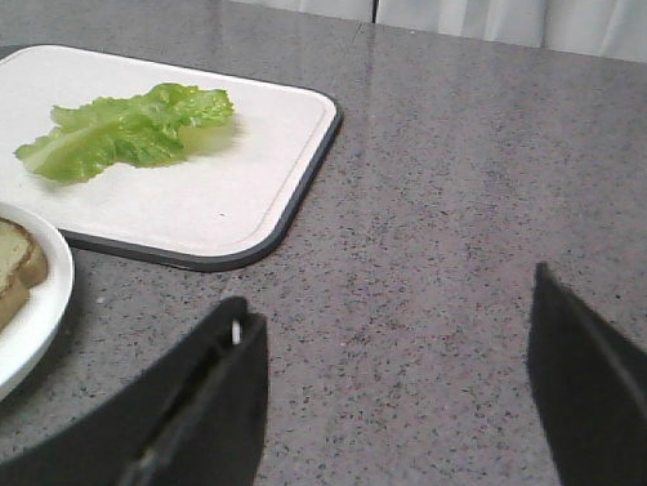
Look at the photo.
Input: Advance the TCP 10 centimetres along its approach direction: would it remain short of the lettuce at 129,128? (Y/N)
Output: Y
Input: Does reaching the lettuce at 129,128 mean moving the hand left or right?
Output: left
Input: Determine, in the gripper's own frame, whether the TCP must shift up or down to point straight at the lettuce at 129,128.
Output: down
